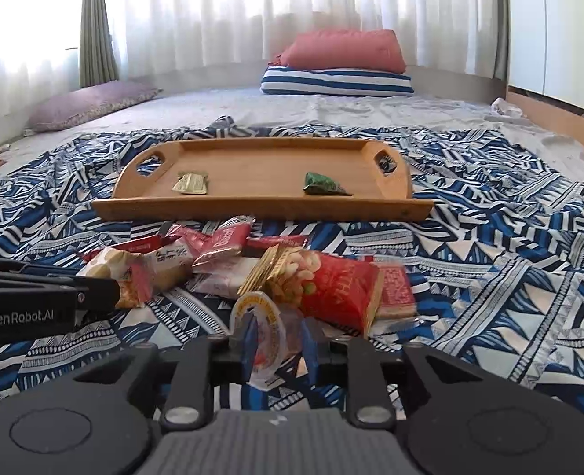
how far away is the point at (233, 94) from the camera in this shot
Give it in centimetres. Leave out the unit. 131.3
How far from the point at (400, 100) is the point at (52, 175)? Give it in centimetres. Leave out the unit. 115.6
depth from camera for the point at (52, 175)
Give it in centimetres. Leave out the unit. 47.1
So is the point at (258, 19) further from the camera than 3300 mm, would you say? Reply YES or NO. NO
